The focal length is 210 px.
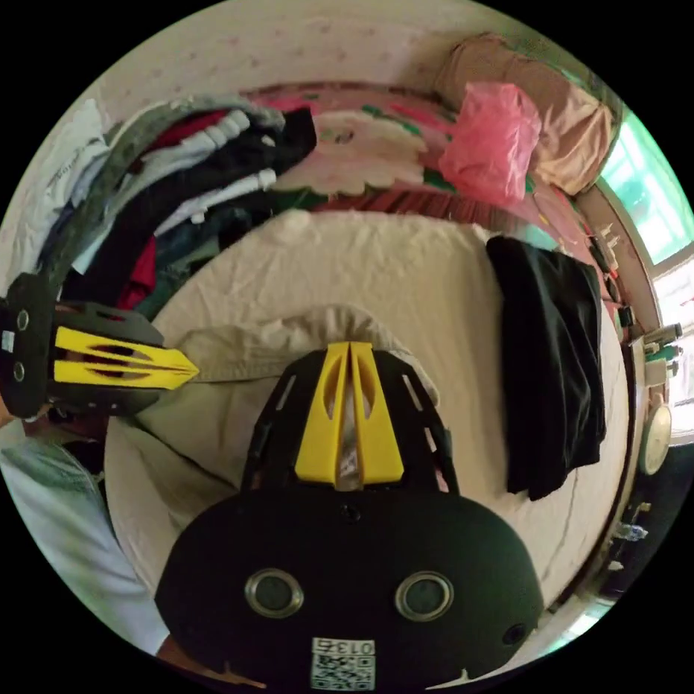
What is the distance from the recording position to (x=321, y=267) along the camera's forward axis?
272 mm

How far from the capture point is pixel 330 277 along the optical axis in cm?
27.2

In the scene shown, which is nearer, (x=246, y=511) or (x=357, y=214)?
(x=246, y=511)

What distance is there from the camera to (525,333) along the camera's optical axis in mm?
143

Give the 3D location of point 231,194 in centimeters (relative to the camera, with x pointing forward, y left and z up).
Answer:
(21.8, 16.0, 21.2)

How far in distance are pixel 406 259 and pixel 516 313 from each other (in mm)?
153

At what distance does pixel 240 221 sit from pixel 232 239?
35mm

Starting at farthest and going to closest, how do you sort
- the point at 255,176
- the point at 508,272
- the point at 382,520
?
the point at 255,176 > the point at 508,272 > the point at 382,520

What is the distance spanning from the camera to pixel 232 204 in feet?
0.732

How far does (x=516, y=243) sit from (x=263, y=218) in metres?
0.315

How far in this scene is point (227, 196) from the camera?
216 millimetres

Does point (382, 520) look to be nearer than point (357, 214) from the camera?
Yes

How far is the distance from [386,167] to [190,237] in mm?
406

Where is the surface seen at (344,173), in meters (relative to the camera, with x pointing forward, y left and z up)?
(0.333, 0.005, 0.346)

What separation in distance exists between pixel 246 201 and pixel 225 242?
0.215 ft

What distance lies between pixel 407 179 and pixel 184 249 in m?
0.423

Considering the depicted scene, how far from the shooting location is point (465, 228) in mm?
205

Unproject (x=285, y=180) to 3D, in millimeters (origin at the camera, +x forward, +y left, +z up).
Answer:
(322, 120, 325)

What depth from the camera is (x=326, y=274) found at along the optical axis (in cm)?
27.2

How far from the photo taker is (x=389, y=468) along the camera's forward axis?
0.059m

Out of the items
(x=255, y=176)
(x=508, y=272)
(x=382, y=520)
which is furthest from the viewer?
(x=255, y=176)

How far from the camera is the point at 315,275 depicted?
0.272 m
